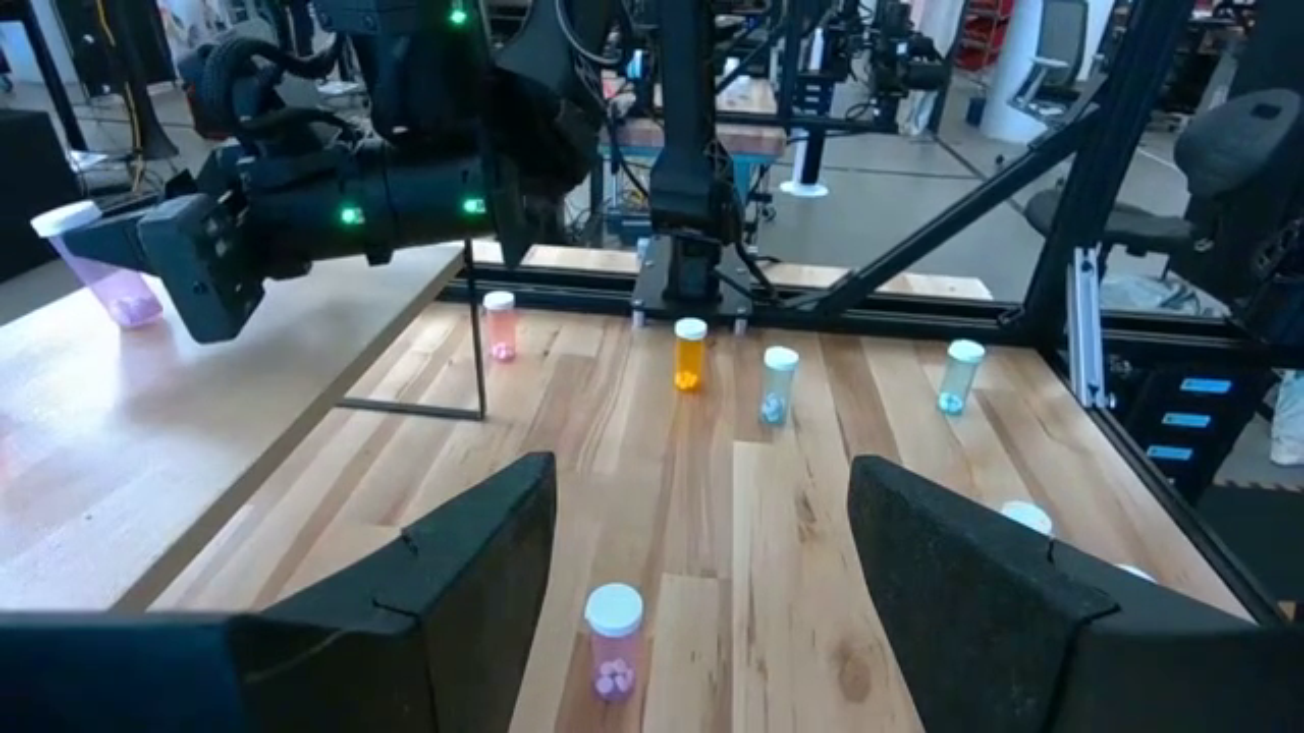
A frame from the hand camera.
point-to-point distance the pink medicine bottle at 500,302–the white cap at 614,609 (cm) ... 36
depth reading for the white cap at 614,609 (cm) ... 32
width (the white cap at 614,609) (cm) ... 3
